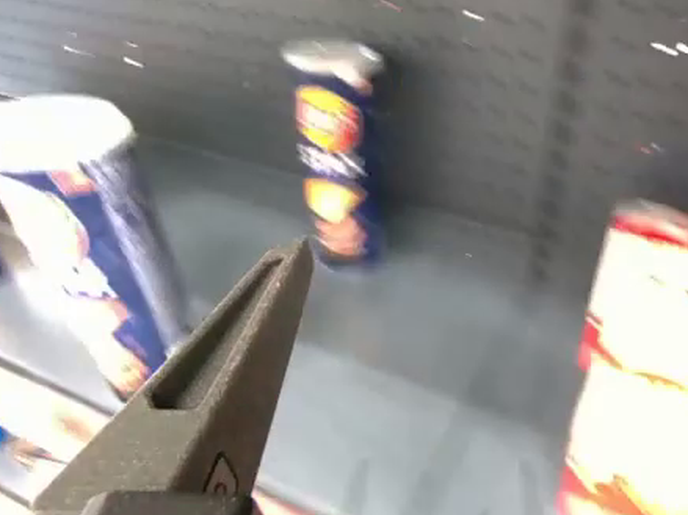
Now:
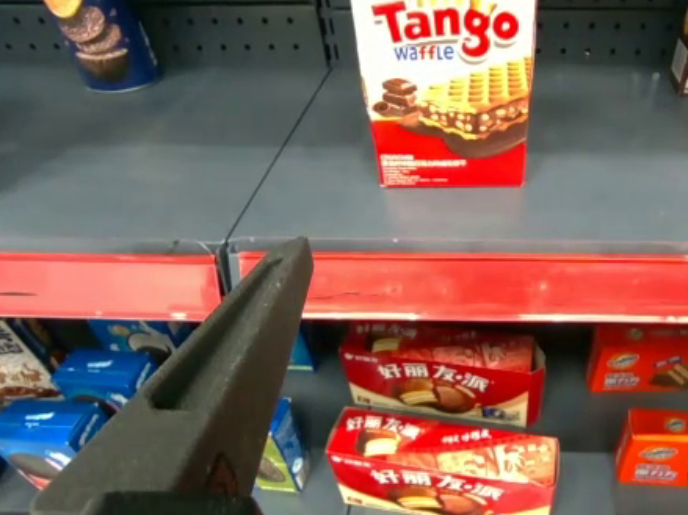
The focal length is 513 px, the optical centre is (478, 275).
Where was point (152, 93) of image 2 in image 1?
[370, 279]
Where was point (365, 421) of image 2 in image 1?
out of view
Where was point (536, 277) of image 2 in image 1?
out of view
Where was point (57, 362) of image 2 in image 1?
hidden
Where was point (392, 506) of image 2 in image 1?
out of view
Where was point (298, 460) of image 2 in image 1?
out of view
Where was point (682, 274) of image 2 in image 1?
out of view
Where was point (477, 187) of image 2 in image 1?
out of view
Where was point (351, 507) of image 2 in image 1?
out of view
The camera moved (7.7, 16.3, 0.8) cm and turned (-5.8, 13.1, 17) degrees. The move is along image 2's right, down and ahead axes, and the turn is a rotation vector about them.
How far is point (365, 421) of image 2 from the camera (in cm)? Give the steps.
In image 1: out of view, so can't triangulate
Estimated depth ≈ 48.7 cm
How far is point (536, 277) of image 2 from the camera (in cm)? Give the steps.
In image 1: out of view, so can't triangulate
Estimated depth ≈ 27.0 cm
